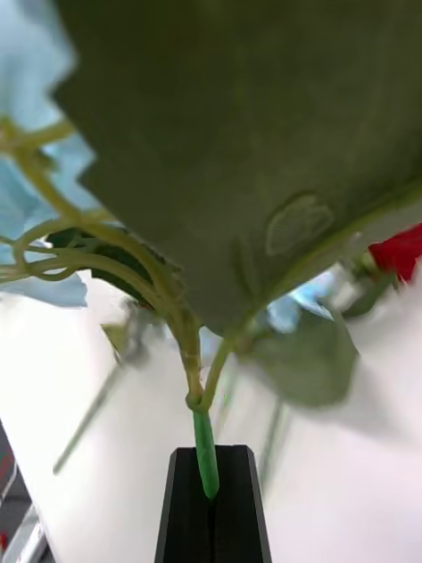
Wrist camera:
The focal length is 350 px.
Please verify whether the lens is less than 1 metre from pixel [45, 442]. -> Yes
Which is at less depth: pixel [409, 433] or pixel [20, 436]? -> pixel [409, 433]
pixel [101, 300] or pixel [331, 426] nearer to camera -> pixel [331, 426]
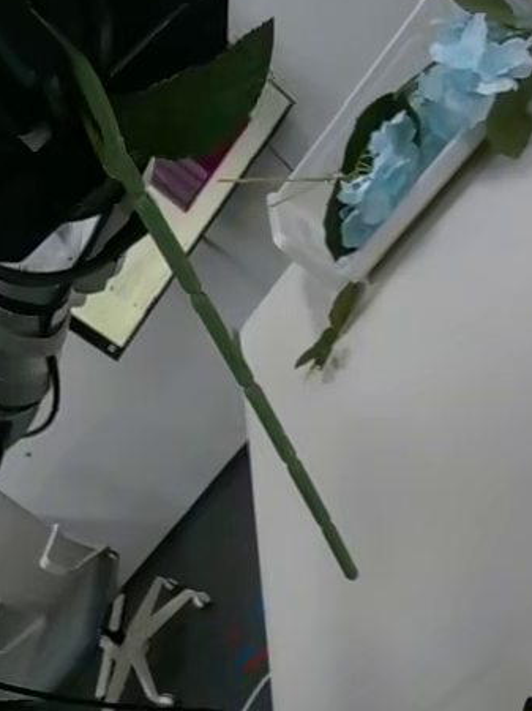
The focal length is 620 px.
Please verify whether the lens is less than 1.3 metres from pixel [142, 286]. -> No
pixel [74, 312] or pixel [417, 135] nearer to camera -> pixel [417, 135]
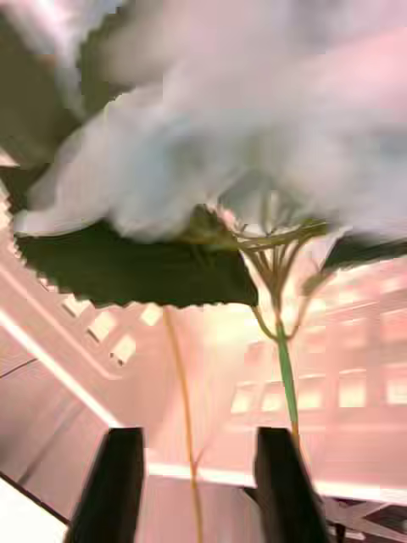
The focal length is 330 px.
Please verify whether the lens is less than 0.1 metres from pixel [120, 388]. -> No
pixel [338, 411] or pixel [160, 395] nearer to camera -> pixel [338, 411]
